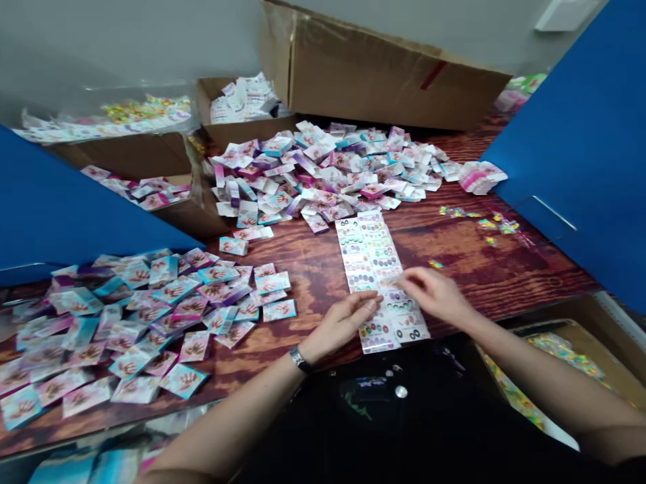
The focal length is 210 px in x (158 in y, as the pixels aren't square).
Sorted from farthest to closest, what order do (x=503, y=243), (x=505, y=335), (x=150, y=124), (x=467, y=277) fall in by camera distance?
(x=150, y=124) → (x=503, y=243) → (x=467, y=277) → (x=505, y=335)

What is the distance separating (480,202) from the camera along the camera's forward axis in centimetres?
56.2

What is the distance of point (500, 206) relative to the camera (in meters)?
0.546

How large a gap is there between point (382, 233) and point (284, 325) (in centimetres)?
33.0

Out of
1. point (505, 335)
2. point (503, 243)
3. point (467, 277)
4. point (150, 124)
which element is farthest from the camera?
point (150, 124)

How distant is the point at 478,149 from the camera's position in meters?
0.690

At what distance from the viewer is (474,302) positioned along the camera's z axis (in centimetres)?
40.8

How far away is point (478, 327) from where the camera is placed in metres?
0.258

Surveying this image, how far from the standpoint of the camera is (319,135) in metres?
0.554

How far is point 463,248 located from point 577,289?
274mm

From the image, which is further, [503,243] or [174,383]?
[503,243]

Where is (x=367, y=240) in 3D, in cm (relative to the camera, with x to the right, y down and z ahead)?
(10.6, -0.4, 47.9)

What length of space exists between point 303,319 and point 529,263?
0.557 m

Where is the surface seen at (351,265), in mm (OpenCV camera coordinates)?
(63, 68, 447)

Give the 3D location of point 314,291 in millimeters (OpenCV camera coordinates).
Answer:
(-16, 139, 453)

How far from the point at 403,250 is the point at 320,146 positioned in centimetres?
40.4

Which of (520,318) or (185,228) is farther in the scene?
(520,318)

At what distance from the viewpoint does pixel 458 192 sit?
0.590 m

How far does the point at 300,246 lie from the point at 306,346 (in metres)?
0.297

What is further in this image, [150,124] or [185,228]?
[150,124]

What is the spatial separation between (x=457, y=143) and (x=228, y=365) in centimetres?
108.1

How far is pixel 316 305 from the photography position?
0.434 meters

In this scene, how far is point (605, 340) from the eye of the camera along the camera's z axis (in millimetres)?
600
